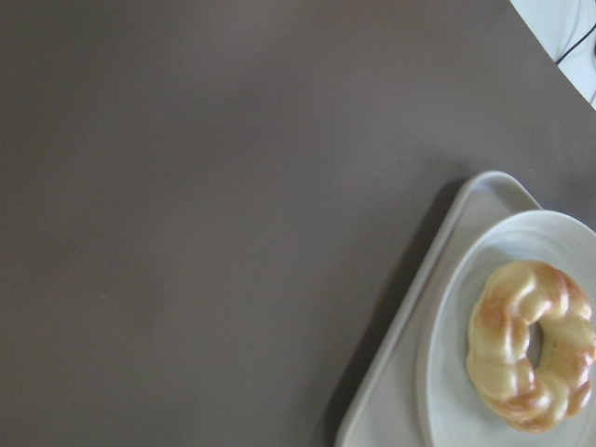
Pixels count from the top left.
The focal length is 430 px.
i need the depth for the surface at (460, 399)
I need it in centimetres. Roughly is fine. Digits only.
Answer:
28
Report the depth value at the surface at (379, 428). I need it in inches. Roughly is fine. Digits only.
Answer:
10
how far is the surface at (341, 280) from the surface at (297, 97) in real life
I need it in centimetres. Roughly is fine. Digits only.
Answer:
11
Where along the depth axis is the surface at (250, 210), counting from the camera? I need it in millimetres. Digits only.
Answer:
220
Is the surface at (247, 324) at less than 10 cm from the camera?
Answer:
No
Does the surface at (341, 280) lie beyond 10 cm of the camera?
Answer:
Yes
